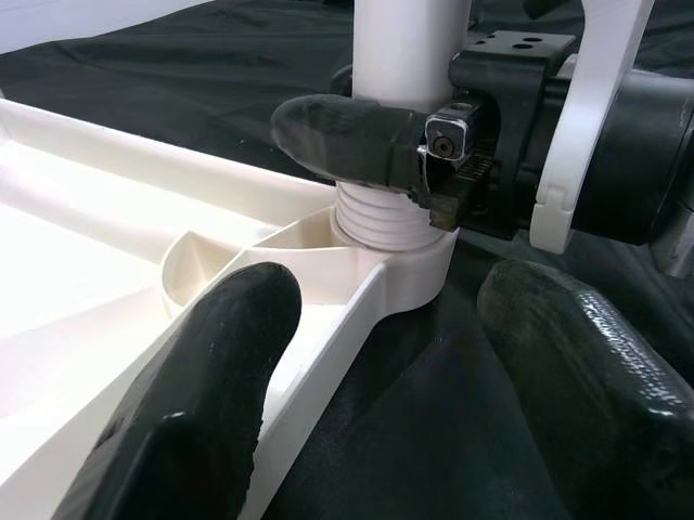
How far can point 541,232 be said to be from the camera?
0.130 meters

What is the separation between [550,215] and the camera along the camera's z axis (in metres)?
0.124

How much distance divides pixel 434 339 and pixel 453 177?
7.3 cm

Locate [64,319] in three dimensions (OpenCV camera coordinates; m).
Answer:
(-0.108, 0.023, 0.165)

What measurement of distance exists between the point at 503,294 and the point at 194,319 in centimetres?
6.0

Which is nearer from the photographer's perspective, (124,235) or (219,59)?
(124,235)

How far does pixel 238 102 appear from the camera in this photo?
13.81 inches

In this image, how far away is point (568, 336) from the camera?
0.224 ft

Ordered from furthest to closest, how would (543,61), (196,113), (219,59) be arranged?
1. (219,59)
2. (196,113)
3. (543,61)

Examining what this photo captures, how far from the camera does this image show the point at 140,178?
25.0 centimetres

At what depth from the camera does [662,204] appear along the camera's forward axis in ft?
0.381

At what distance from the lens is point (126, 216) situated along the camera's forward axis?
226 millimetres

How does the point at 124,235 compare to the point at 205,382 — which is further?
the point at 124,235

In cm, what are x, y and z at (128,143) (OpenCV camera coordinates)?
(-12.5, -6.4, 24.5)

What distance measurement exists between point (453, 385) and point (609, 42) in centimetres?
11.6

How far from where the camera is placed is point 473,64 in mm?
126

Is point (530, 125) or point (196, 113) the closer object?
point (530, 125)

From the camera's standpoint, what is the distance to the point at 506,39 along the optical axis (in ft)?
0.438

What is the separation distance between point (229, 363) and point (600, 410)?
5.3cm

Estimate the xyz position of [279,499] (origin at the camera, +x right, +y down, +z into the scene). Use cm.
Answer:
(-2.3, 7.5, 13.6)

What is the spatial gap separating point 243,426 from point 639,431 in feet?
0.179

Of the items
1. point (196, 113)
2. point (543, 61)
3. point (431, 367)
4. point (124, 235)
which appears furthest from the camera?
point (196, 113)

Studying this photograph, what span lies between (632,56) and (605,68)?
1.5 cm
